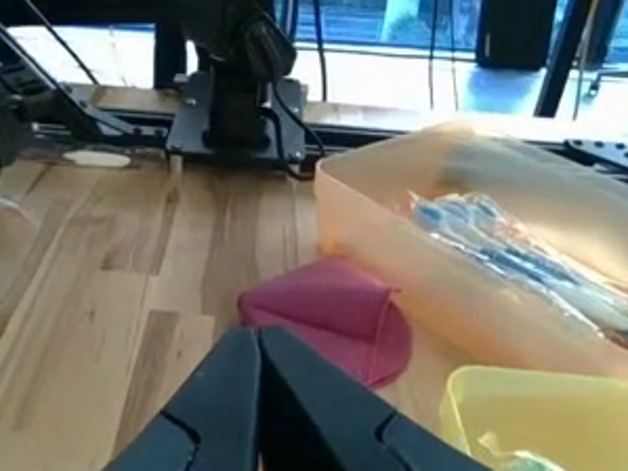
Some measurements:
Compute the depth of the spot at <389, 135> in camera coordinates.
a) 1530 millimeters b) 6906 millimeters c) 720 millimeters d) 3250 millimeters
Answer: c
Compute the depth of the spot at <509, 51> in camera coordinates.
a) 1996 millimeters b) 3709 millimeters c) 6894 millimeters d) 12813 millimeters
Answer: b
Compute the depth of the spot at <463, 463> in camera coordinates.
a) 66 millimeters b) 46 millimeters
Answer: a
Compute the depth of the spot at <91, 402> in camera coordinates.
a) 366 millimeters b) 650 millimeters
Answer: a
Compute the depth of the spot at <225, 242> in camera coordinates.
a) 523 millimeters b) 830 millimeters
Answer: a
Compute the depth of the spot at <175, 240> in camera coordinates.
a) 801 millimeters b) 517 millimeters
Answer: b
